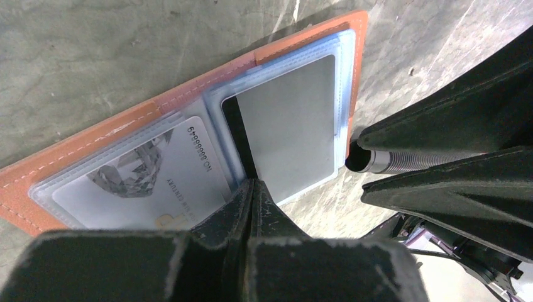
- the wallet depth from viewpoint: 0.121m
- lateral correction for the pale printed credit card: left
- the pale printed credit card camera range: 0.107m
